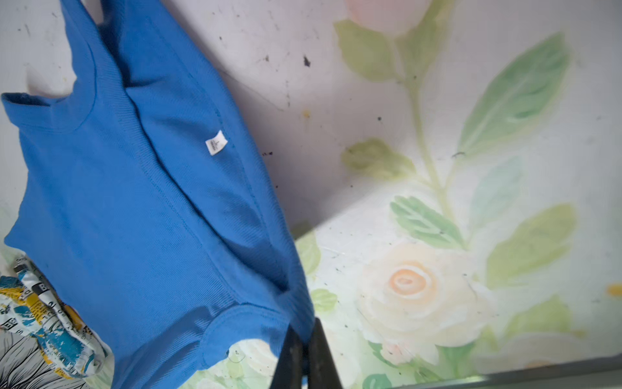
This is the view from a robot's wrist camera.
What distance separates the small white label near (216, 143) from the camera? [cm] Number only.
14.9
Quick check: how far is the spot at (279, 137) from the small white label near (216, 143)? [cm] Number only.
4.3
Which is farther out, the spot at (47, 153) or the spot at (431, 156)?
spot at (47, 153)
